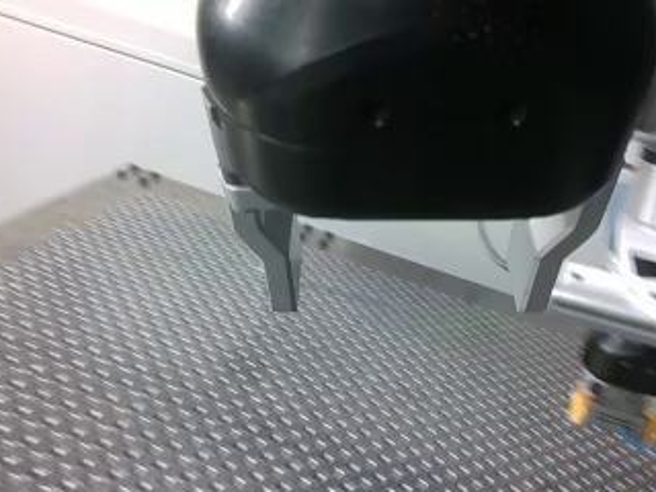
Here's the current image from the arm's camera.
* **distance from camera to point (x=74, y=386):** 45.9 cm
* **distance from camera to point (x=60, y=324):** 51.8 cm
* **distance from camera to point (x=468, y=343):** 64.5 cm
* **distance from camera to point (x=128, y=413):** 44.7 cm
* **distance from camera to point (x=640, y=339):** 36.3 cm
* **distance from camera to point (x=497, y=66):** 7.3 cm
